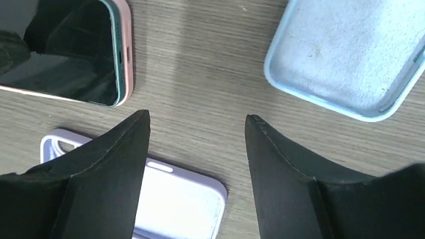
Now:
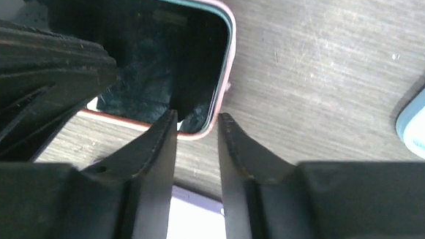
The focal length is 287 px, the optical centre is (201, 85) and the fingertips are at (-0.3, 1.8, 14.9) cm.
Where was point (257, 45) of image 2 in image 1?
[140, 17]
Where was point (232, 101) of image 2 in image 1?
[137, 67]
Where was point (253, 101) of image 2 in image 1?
[150, 64]
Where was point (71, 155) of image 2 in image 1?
[36, 127]
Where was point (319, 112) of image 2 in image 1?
[202, 66]
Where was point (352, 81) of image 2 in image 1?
[219, 35]
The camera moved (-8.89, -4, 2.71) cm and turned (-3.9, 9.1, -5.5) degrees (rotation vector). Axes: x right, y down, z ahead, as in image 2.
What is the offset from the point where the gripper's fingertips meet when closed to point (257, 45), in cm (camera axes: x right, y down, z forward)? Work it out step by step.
In image 1: (140, 17)
Lens distortion: small
Corrected for the turn = (140, 17) rotated by (3.9, -9.1, 5.5) degrees = (97, -16)
Parallax in x = 97 - 257 = -160 px
Pixels from centre = 97 - 201 = -104 px
Depth = (focal length * move right - pixels from centre * move ahead) / parallax = (287 * (-8.89) - (-104) * 2.71) / (-160) = (-2551.43 - (-281.84)) / (-160) = -2269.59 / (-160) = 14.2 cm
Right of the camera = (x - centre x) * depth / focal length = (257 - 201) * 14.2 / 287 = 2.8 cm
Down from the camera = (y - centre y) * depth / focal length = (45 - 85) * 14.2 / 287 = -2.0 cm
From the fingertips = (right, down, depth) - fingertips = (2.8, -2.0, 14.2) - (-0.3, 1.8, 14.9) = (3.1, -3.8, -0.7) cm
Between the fingers? no
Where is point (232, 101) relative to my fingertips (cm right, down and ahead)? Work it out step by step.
In image 1: (137, 67)
Lens distortion: small
Corrected for the turn = (137, 67) rotated by (3.9, -9.1, 5.5) degrees = (89, 37)
Parallax in x = 89 - 232 = -143 px
Pixels from centre = 89 - 201 = -112 px
Depth = (focal length * move right - pixels from centre * move ahead) / parallax = (287 * (-8.89) - (-112) * 2.71) / (-143) = (-2551.43 - (-303.52)) / (-143) = -2247.91 / (-143) = 15.7 cm
Right of the camera = (x - centre x) * depth / focal length = (232 - 201) * 15.7 / 287 = 1.7 cm
Down from the camera = (y - centre y) * depth / focal length = (101 - 85) * 15.7 / 287 = 0.9 cm
From the fingertips = (right, down, depth) - fingertips = (1.7, 0.9, 15.7) - (-0.3, 1.8, 14.9) = (2.0, -0.9, 0.8) cm
Between the fingers? maybe
